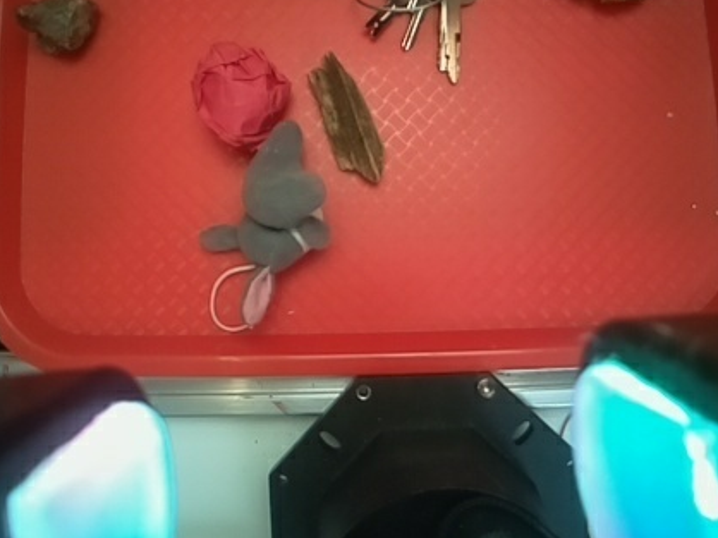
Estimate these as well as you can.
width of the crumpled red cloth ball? 4.8 cm
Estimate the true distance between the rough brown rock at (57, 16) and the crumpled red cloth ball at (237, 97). 11.0 cm
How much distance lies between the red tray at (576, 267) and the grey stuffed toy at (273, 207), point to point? 15.9 cm
